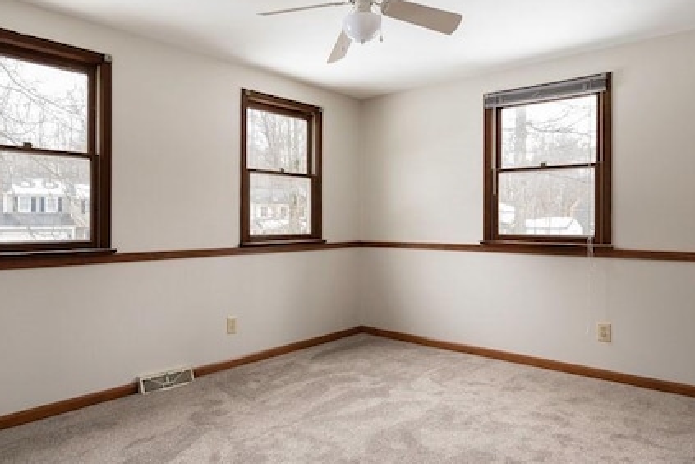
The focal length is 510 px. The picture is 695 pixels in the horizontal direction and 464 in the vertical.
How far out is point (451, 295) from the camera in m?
4.55

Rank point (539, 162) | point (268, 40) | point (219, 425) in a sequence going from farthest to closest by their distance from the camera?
1. point (539, 162)
2. point (268, 40)
3. point (219, 425)

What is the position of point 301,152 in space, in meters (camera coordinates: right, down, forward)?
(-0.43, -0.74, 4.64)

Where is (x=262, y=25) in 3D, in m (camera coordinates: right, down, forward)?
(-0.55, -1.31, 3.18)

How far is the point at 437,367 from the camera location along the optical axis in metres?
3.99

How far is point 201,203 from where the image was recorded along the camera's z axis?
3.74m

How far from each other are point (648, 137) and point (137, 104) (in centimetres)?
348

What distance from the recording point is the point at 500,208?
4.29 metres

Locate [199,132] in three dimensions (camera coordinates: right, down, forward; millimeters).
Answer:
(-1103, -740, 3705)

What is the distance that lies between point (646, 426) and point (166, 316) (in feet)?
9.94

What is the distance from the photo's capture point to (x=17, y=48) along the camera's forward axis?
2779mm

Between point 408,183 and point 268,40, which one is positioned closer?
point 268,40

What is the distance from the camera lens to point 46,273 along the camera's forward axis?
290 cm

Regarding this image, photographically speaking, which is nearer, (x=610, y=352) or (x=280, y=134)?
(x=610, y=352)

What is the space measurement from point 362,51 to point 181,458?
2.87m

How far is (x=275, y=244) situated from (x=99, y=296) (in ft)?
4.95

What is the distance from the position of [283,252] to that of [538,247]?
207 centimetres

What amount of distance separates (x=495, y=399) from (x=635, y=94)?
2292 mm

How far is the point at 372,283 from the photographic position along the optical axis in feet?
16.8

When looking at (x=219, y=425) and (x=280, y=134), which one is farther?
(x=280, y=134)

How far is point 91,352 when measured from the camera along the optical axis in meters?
3.12

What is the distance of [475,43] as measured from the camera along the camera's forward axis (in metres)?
3.58

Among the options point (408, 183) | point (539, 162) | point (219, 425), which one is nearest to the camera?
point (219, 425)
